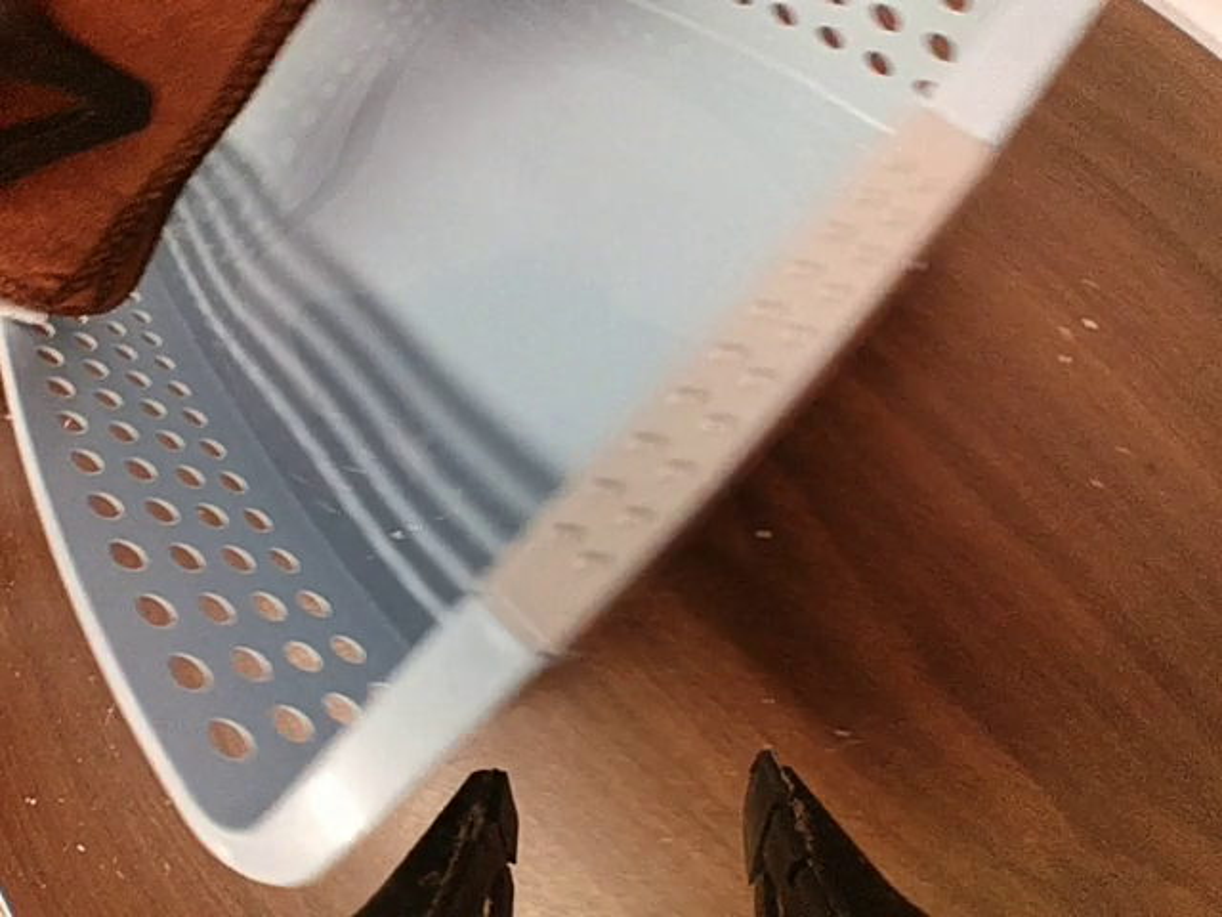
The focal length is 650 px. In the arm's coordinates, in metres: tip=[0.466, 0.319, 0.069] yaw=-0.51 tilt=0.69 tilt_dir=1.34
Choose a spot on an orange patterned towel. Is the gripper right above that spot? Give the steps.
Orange patterned towel: at (83, 218)
Spot straight below the gripper: (678, 741)
Error right in the picture ~ -0.117 m
Error up in the picture ~ 0.110 m
Picture right, in the arm's axes = (cos(yaw), sin(yaw)) = (cos(-0.51), sin(-0.51)) = (0.873, -0.488)
Picture up, in the arm's axes = (-sin(yaw), cos(yaw)) = (0.488, 0.873)
Move = error right * picture right + error up * picture up = -0.117 * (0.873, -0.488) + 0.110 * (0.488, 0.873) = (-0.048, 0.153) m
Goal = tip + move = (0.466, 0.319) + (-0.048, 0.153) = (0.418, 0.472) m
Length of the move = sqrt((-0.048)**2 + 0.153**2) = 0.160 m
Lined up (within 0.02 m)? 0.160 >= 0.02, so no
